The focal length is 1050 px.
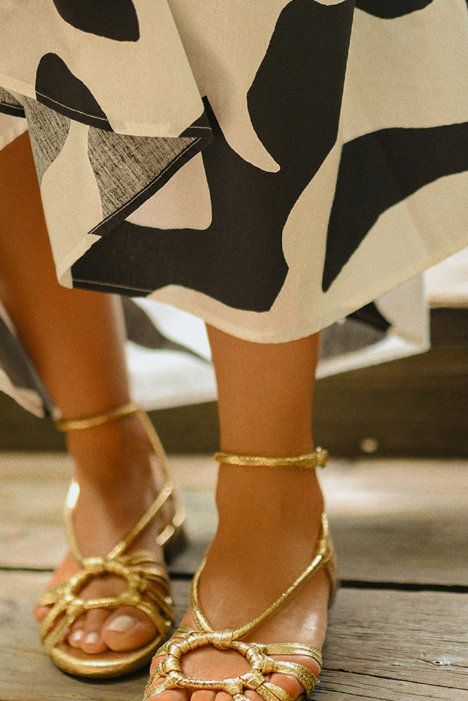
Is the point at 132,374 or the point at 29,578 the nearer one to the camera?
the point at 29,578

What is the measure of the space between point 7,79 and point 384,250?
266mm

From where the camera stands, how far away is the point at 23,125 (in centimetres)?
73

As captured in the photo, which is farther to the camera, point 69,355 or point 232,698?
point 69,355

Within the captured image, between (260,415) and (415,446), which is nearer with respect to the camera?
(260,415)

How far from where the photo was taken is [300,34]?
2.00 ft

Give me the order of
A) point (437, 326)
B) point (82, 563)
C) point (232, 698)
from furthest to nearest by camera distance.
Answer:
point (437, 326)
point (82, 563)
point (232, 698)

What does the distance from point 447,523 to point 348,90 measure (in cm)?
41

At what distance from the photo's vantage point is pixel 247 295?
66cm

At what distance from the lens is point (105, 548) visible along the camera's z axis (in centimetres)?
83

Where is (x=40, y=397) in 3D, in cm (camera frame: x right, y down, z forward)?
(-17, 4, 91)

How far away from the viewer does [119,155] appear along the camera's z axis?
25.9 inches

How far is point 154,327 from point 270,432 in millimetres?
305

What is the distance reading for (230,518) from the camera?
0.75 metres

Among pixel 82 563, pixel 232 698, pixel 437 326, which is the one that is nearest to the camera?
pixel 232 698

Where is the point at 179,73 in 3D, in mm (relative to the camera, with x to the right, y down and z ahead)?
(-31, -158, 594)

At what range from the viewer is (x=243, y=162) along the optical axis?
2.08 feet

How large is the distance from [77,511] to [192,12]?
43 centimetres

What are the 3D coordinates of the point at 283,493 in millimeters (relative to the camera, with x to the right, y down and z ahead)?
(34, 101, 752)

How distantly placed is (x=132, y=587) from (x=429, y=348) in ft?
1.27

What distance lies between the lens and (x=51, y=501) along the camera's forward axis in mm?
1080

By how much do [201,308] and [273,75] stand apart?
0.16m

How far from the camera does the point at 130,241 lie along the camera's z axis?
70 cm
